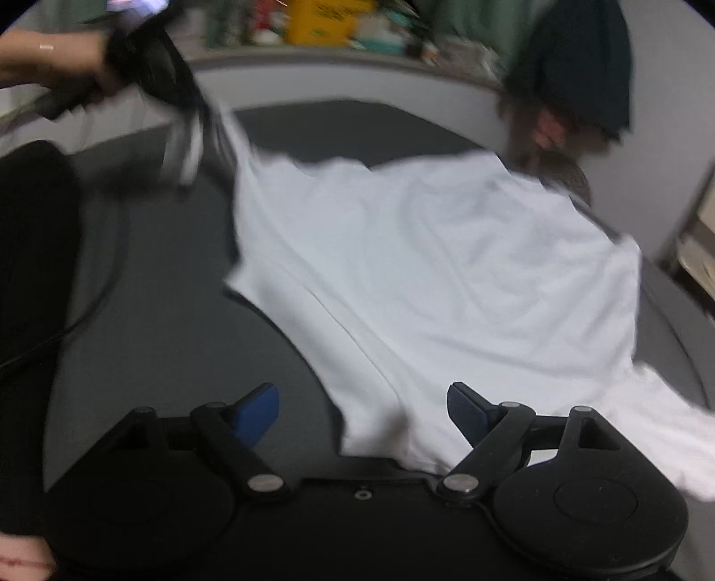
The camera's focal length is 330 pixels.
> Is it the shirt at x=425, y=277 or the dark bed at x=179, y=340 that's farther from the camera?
The shirt
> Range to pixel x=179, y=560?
3.4 cm
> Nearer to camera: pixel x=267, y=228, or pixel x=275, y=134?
Pixel x=267, y=228
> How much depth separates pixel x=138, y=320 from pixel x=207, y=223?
10.1 cm
